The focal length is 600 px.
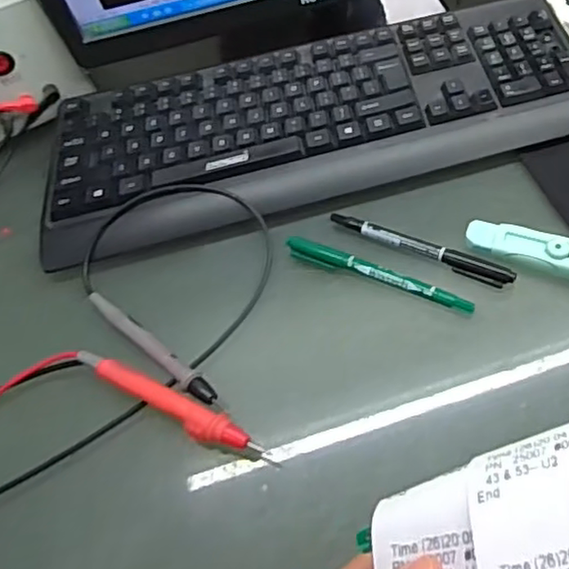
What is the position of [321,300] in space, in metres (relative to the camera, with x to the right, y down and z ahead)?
(0.028, 0.007, 0.418)

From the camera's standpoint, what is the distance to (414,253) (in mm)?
410

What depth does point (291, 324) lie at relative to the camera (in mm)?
416

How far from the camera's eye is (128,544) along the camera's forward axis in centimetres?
38.2

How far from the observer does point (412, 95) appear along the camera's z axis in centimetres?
45.5

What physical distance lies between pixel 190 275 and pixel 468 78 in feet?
0.87

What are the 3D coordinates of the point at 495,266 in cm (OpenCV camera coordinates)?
(14.1, -1.2, 38.8)

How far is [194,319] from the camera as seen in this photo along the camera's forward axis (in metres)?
0.48

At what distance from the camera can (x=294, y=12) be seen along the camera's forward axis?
59.1cm

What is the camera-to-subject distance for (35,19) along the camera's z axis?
52.2 centimetres

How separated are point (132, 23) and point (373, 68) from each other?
0.21 meters

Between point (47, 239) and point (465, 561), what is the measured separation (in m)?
0.39

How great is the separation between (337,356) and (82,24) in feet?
1.14

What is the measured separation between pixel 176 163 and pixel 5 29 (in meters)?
0.19

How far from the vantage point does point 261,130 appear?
47.9 centimetres

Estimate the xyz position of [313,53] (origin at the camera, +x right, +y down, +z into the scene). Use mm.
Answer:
(23, -202, 502)

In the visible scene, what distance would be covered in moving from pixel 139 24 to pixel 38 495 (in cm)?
34.2

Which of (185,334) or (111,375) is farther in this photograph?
(185,334)

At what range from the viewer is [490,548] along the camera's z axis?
208mm
